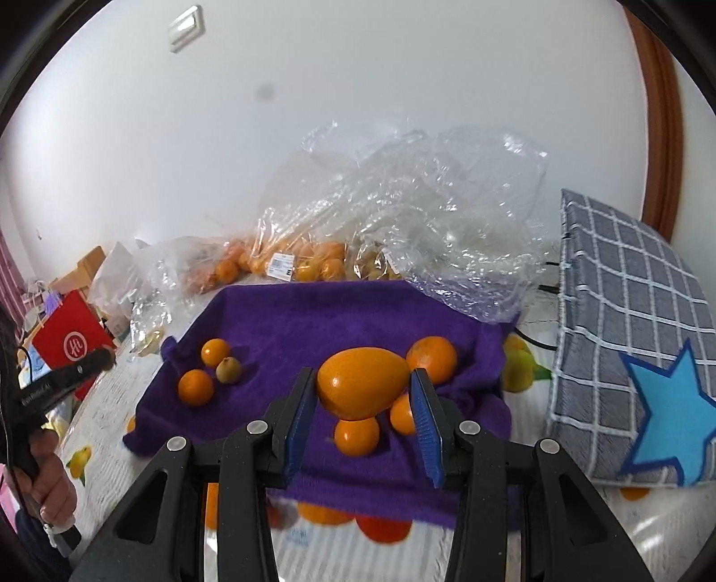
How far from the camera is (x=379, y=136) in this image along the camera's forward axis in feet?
1.147

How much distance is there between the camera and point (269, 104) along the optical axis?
338 mm

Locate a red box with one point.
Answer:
(72, 343)

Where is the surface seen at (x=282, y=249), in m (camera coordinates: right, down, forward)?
(-0.124, -0.086, 0.403)

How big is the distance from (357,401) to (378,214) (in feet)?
0.902

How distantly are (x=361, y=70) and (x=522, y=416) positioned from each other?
45.8cm

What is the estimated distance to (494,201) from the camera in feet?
0.721

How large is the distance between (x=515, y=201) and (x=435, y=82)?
23.8cm

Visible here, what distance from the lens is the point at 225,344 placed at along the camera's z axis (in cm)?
27.3

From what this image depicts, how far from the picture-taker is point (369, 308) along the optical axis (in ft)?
0.967

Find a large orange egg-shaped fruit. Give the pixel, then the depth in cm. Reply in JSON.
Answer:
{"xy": [363, 386], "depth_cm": 10.7}

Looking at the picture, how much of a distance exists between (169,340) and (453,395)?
0.300 metres

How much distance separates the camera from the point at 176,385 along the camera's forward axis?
9.72 inches

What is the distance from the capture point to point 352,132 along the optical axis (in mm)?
353

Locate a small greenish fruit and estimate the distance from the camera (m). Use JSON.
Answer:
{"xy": [228, 370], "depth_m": 0.246}

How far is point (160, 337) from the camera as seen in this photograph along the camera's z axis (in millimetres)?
349

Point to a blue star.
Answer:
(633, 363)

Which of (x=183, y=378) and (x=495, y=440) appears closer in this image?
(x=495, y=440)

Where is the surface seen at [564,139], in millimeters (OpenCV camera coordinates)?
(306, -253, 278)

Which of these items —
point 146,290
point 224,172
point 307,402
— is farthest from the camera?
point 224,172

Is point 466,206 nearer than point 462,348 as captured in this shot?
No
